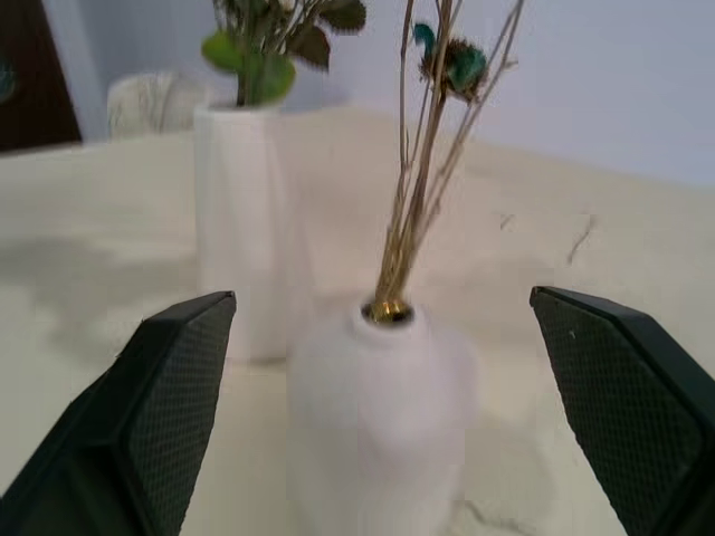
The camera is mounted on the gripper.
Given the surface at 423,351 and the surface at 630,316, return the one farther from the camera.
surface at 423,351
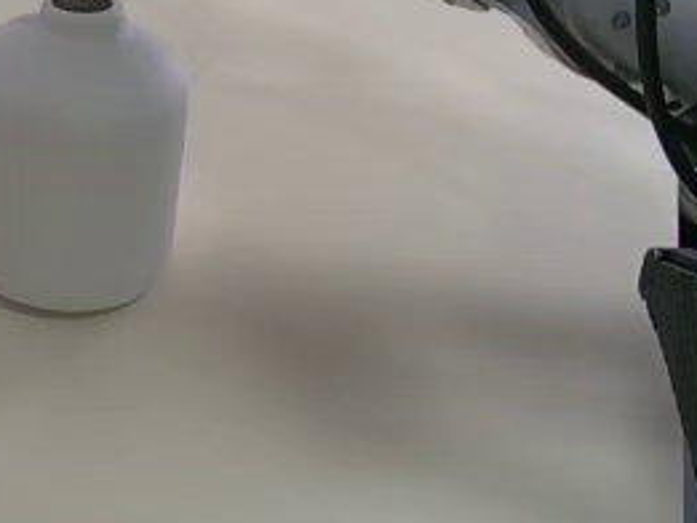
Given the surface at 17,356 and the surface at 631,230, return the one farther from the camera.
surface at 631,230
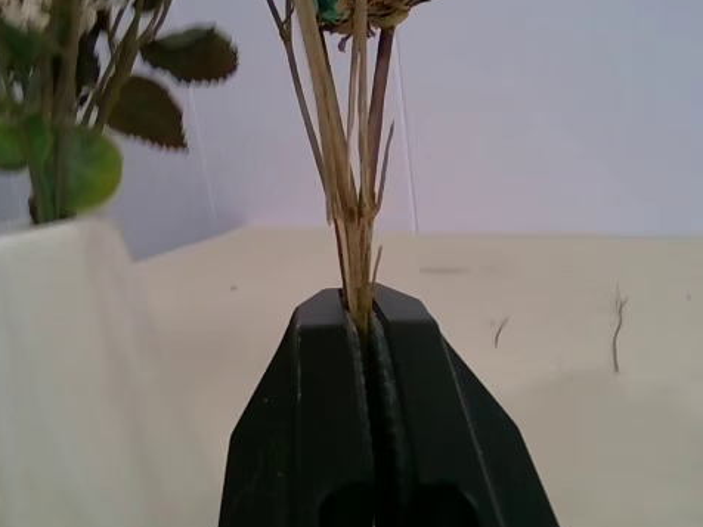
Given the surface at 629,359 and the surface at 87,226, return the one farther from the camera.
surface at 629,359
